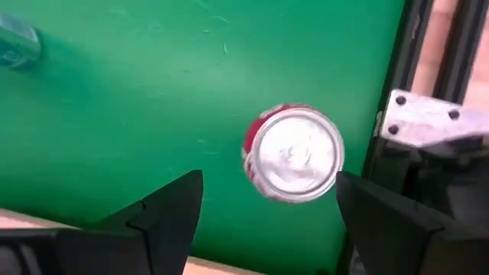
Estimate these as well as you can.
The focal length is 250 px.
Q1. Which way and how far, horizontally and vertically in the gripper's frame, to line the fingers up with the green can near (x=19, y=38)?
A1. The alignment correction needed for the green can near (x=19, y=38) in the tool frame is 23.5 cm to the left and 6.4 cm up.

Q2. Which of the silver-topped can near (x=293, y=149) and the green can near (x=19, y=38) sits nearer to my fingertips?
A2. Comparing the silver-topped can near (x=293, y=149) with the green can near (x=19, y=38), the fingertips are nearer to the silver-topped can.

